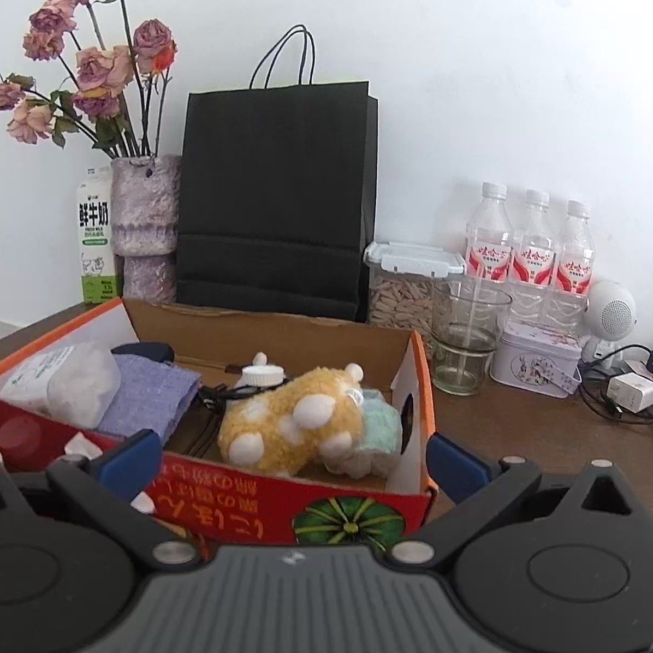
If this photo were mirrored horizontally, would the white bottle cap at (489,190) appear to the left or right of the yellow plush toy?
left
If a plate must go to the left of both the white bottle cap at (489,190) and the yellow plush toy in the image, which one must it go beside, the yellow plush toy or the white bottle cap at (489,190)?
the yellow plush toy
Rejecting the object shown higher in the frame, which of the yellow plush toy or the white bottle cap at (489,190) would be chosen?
the yellow plush toy
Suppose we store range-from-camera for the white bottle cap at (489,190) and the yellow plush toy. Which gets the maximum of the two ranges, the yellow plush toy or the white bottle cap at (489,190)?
the white bottle cap
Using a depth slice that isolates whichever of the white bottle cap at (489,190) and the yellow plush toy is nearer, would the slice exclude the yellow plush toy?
no
